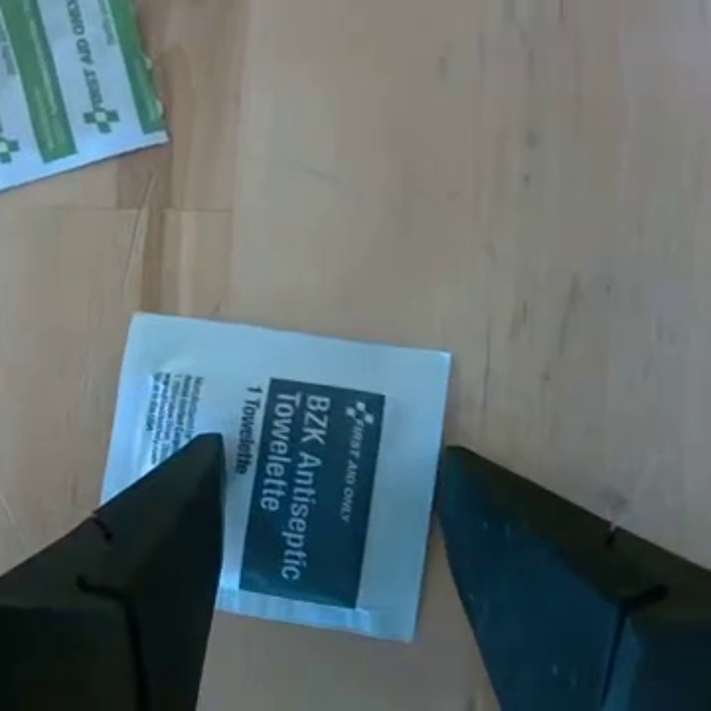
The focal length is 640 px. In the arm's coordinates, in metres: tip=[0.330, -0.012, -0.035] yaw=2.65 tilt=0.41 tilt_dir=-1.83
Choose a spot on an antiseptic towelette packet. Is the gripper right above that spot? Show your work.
Antiseptic towelette packet: at (281, 474)
Where the gripper would land: (335, 471)
Error right in the image ≈ -0.008 m
Error up in the image ≈ -0.001 m
Image right, in the arm's axes = (cos(yaw), sin(yaw)) = (cos(2.65), sin(2.65)) = (-0.882, 0.472)
Image up, in the arm's axes = (-sin(yaw), cos(yaw)) = (-0.472, -0.882)
Move = error right × image right + error up × image up = -0.008 × (-0.882, 0.472) + (-0.001) × (-0.472, -0.882) = (0.008, -0.003) m
Target = tip + move = (0.330, -0.012) + (0.008, -0.003) = (0.338, -0.015) m
Length of the move = √(0.008² + (-0.003)²) = 0.009 m
Lined up (within 0.02 m)? 0.009 < 0.02, so yes
